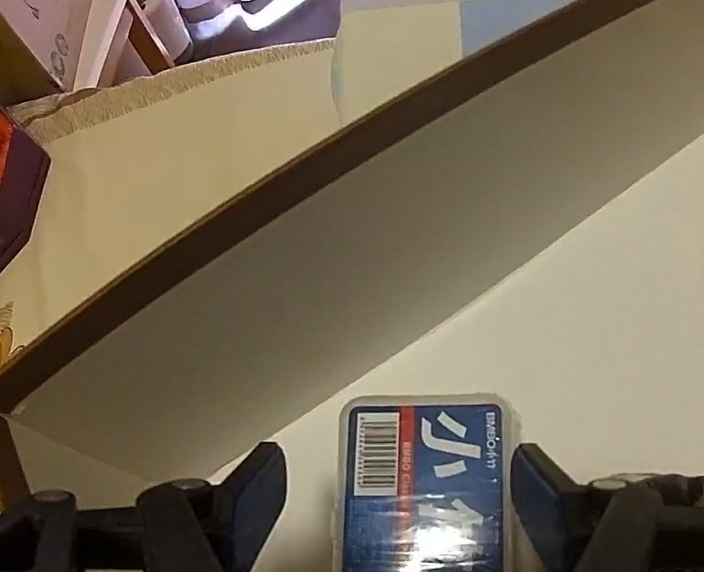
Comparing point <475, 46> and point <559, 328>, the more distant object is point <475, 46>.
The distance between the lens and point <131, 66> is 1138 mm.
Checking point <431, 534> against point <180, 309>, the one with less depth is point <180, 309>.
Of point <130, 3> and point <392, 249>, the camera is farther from point <130, 3>.
